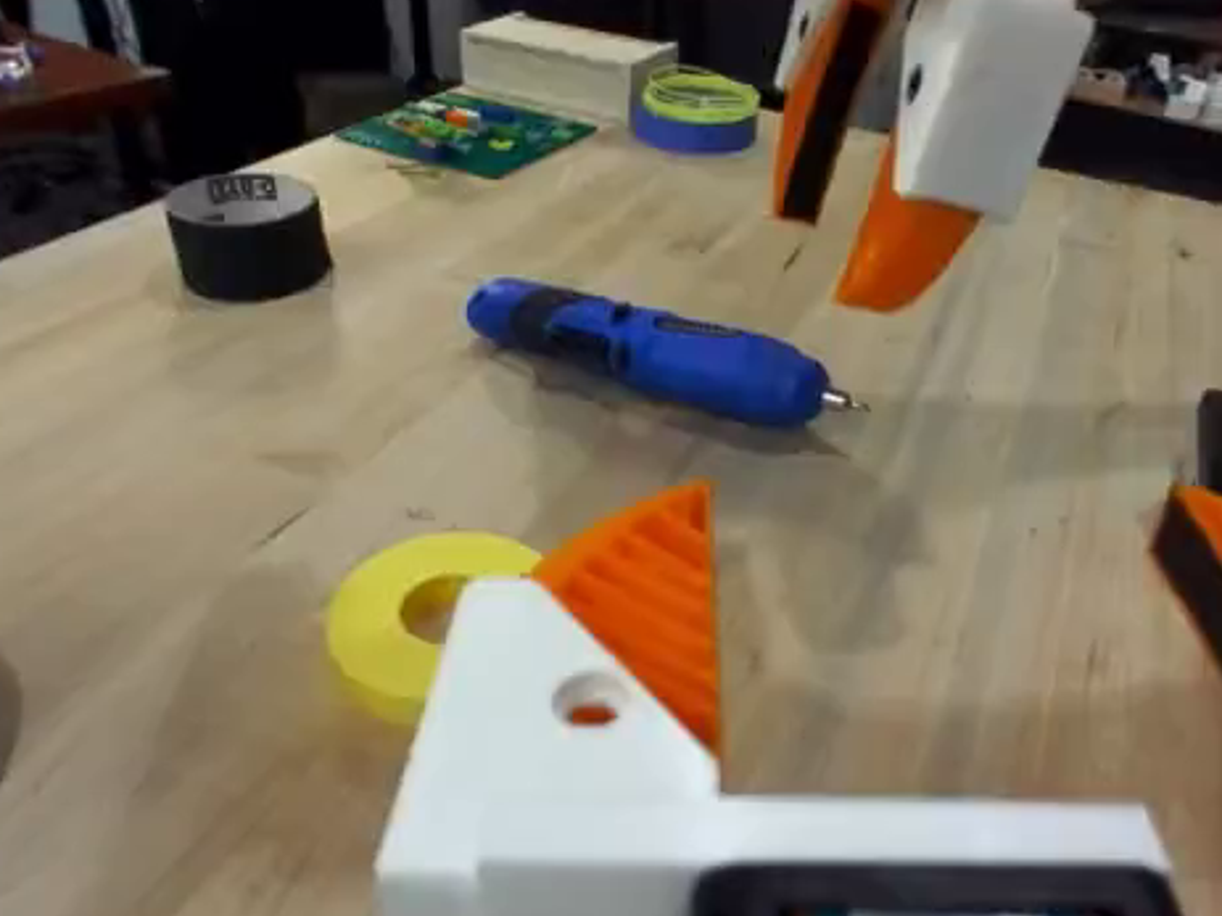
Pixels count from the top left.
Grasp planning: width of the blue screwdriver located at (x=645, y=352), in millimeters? around 46 mm
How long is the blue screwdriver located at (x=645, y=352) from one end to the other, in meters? around 0.219 m
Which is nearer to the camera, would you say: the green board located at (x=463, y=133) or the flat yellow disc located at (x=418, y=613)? the flat yellow disc
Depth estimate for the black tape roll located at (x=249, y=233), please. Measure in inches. around 21.6 in
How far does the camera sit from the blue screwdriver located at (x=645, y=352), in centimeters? around 50.0 cm
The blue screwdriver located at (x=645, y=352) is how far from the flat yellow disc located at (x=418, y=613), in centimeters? around 18.9 cm
